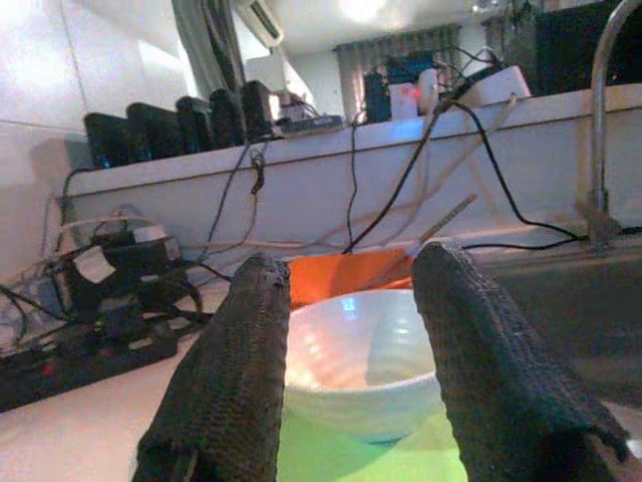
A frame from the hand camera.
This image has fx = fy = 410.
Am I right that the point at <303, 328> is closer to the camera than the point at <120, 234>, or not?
Yes
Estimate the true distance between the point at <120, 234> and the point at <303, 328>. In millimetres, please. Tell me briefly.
The distance of the point at <120, 234> from the point at <303, 328> is about 451 mm.
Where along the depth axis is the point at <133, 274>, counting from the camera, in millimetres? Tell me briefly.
Relative to the camera, the point at <133, 274> sits at a depth of 635 mm.
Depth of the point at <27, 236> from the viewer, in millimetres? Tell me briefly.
The camera is separated from the point at <27, 236> by 659 mm.
